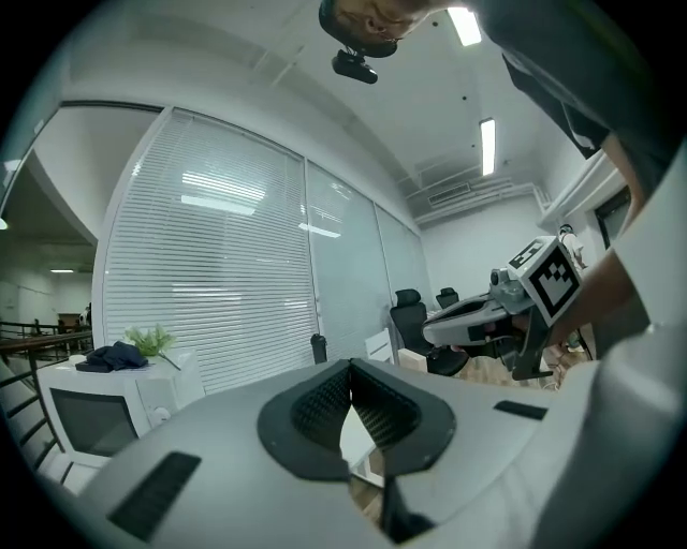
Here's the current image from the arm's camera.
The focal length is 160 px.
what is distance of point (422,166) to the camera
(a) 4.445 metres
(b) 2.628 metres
b
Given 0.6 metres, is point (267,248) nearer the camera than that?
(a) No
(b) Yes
a
